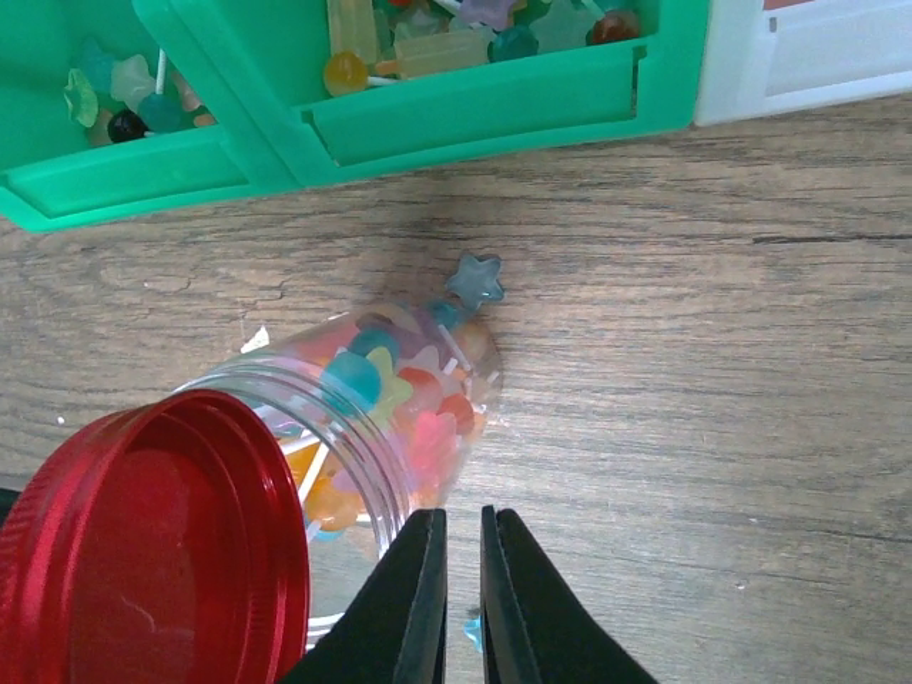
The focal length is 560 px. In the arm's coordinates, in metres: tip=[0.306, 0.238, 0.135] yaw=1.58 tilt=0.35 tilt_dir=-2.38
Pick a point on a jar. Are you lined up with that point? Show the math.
Jar: pixel (375, 399)
Where the gripper would land: (540, 377)
Error right in the image ≈ -0.028 m
Error up in the image ≈ 0.014 m, ignoring height (the point only appears below the landing spot because of the viewpoint)
Image right, in the arm's axes = (cos(yaw), sin(yaw)) = (cos(1.58), sin(1.58)) = (-0.009, 1.000)
Image up, in the arm's axes = (-sin(yaw), cos(yaw)) = (-1.000, -0.009)
Move = error right × image right + error up × image up = -0.028 × (-0.009, 1.000) + 0.014 × (-1.000, -0.009) = (-0.014, -0.028) m
Goal = tip + move = (0.306, 0.238) + (-0.014, -0.028) = (0.292, 0.210) m
Length of the move = √((-0.014)² + (-0.028)²) = 0.031 m
Lined up (within 0.02 m)? 0.031 ≥ 0.02, so no
